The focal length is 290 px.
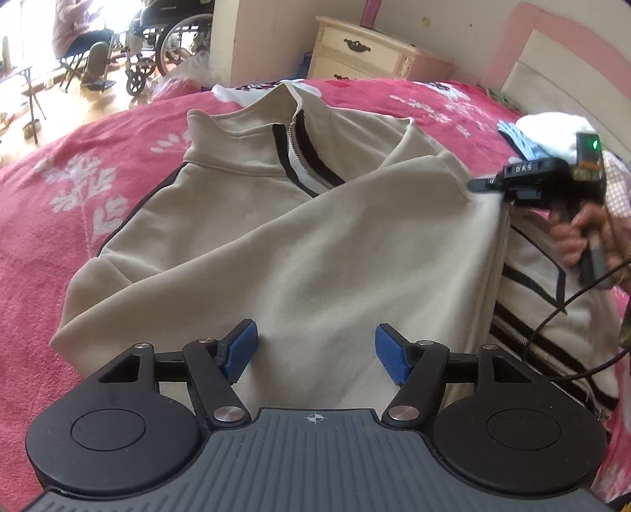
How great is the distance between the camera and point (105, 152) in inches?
9.75

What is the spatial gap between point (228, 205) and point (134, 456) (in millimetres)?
204

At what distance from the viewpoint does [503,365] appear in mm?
78

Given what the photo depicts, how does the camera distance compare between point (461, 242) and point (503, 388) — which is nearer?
point (503, 388)

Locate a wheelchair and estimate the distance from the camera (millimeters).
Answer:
(166, 43), 1182 millimeters

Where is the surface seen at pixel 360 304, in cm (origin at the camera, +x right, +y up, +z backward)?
(2.9, -2.9, -19.7)

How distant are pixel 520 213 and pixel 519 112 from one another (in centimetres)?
83.7

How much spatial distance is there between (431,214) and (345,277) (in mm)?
128

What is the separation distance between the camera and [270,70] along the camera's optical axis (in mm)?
1300

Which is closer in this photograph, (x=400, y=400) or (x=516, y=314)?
(x=400, y=400)

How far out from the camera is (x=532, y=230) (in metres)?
0.335

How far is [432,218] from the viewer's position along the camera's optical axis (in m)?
0.271

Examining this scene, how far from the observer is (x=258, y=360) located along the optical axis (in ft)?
0.522

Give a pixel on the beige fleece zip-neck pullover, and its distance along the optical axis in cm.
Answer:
(245, 221), 22.2 cm

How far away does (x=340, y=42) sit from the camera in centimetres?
106.6

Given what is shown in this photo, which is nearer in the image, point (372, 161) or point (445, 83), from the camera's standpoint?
point (372, 161)

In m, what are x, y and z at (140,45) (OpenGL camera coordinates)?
(-1.019, 1.252, -1.142)

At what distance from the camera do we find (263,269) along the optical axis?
0.194 metres

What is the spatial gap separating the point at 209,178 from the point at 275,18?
1.379 meters
